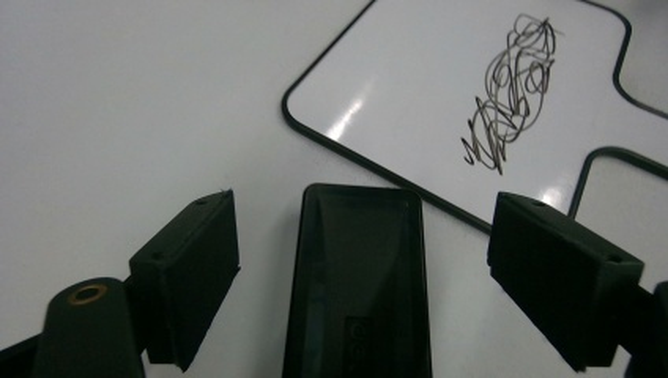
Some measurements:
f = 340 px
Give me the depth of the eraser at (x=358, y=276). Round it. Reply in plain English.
From where the picture was taken, the eraser at (x=358, y=276) is about 0.12 m away.
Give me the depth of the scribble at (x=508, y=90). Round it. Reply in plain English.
From where the picture was taken, the scribble at (x=508, y=90) is about 0.20 m away.
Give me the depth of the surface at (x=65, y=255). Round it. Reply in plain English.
From where the picture was taken, the surface at (x=65, y=255) is about 0.16 m away.
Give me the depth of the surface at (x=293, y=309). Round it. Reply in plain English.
From where the picture was taken, the surface at (x=293, y=309) is about 0.12 m away.
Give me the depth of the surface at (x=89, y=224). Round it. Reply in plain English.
From where the picture was taken, the surface at (x=89, y=224) is about 0.16 m away.
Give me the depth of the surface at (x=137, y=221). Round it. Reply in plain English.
From where the picture was taken, the surface at (x=137, y=221) is about 0.16 m away.
